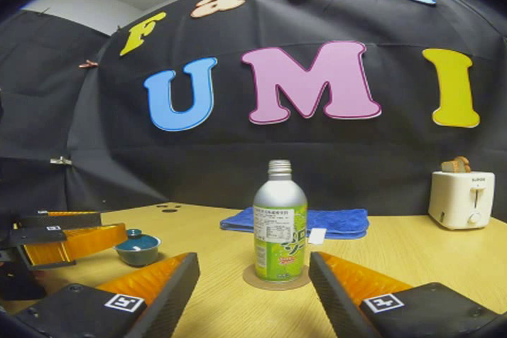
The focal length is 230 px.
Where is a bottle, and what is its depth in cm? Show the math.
Pixel: (280, 202)
Endpoints: (253, 221), (306, 221)
Span in the image = 306 - 253 = 53 px
Actual span ~ 6.3 cm
Depth = focal length * actual span / span in the image = 230 * 6.3 / 53 = 27.3 cm
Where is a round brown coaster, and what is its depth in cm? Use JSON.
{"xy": [302, 282], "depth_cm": 26.7}
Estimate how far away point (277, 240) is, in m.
0.25
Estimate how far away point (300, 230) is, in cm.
25.9
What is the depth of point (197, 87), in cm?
67.8
